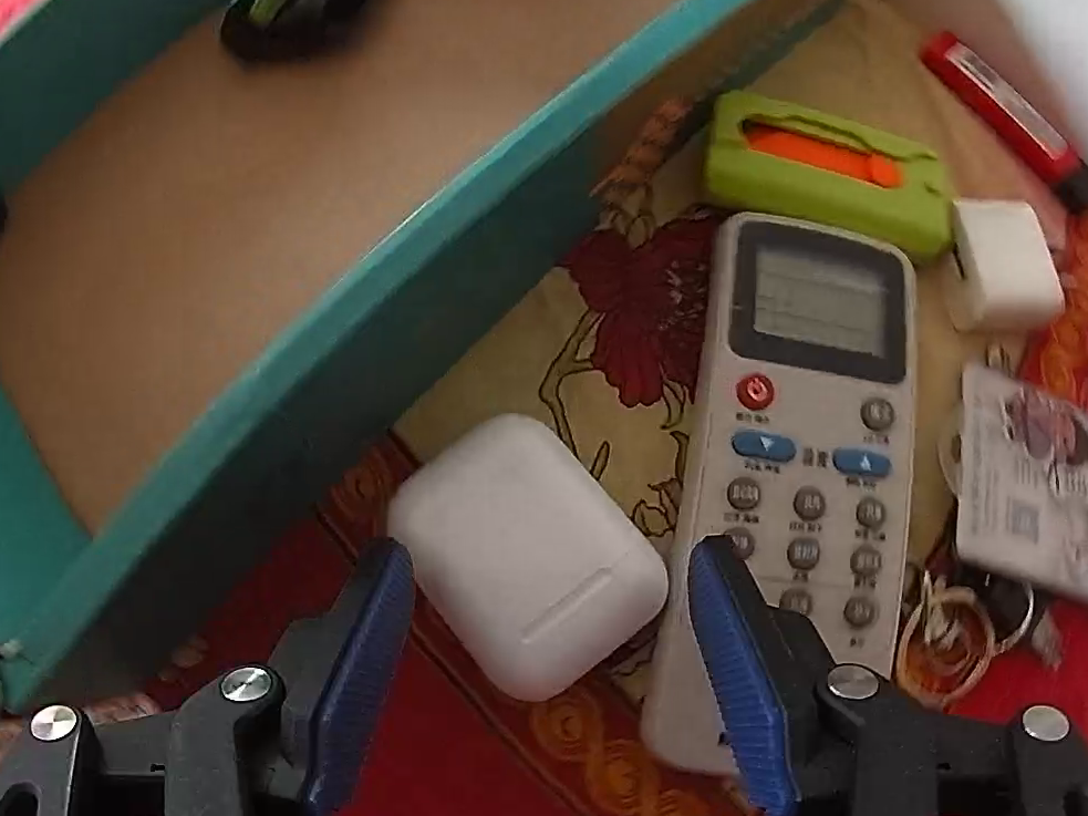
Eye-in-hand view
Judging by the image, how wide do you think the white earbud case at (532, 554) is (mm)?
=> Probably around 38 millimeters.
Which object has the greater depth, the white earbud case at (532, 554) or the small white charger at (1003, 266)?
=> It would be the small white charger.
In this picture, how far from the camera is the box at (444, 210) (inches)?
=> That's 4 inches.
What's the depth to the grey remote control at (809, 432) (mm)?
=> Maybe 138 millimeters.
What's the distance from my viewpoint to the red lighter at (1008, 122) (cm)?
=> The camera is 18 centimeters from the red lighter at (1008, 122).
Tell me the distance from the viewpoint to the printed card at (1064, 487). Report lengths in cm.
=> Around 14 centimeters.
